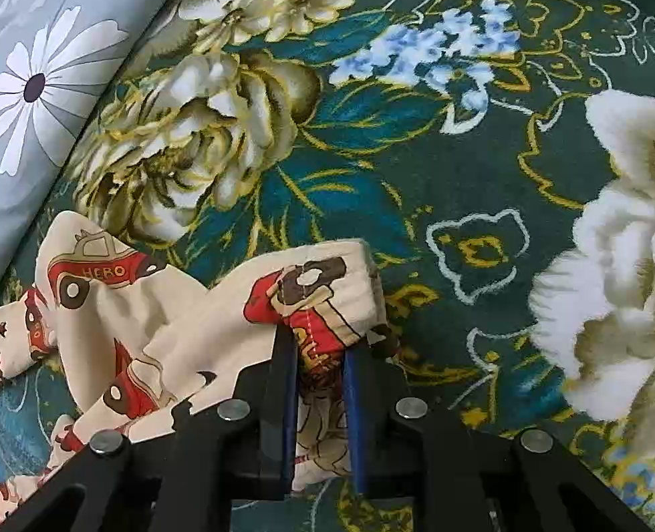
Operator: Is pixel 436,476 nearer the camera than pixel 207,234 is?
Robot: yes
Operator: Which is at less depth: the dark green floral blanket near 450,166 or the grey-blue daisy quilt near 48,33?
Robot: the dark green floral blanket
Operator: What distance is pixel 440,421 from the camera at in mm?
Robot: 77 mm
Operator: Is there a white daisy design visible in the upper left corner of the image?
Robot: Yes, there is.
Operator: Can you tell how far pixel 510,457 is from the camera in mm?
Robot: 71 mm
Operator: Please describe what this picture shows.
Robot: A black gripper holds a cream cloth printed with red vehicles above a dark green floral blanket, with a pale grey-blue fabric bearing a white daisy in the upper left corner.
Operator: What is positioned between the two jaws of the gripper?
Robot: A piece of cream fabric with a print of red vehicles is between the jaws.
